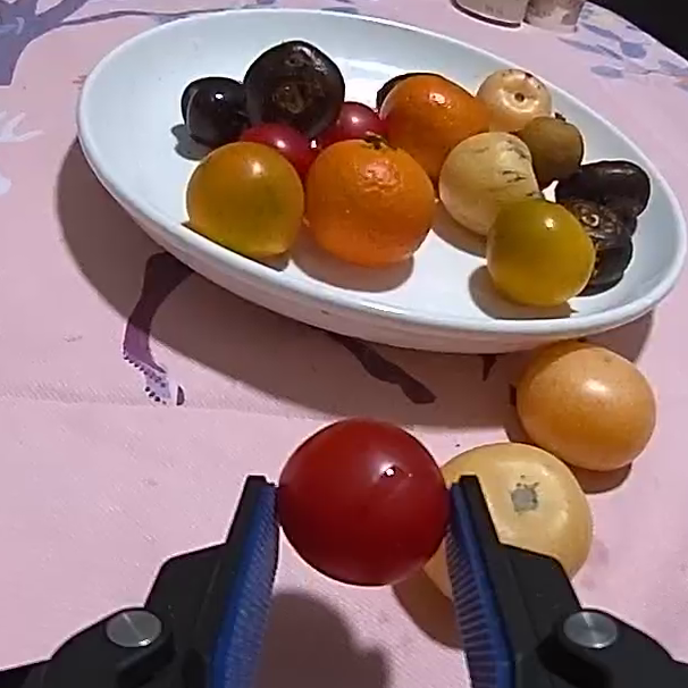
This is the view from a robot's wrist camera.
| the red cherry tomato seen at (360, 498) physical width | 2.9 cm |
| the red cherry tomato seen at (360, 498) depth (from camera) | 11.0 cm |
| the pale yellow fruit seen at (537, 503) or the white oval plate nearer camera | the pale yellow fruit |
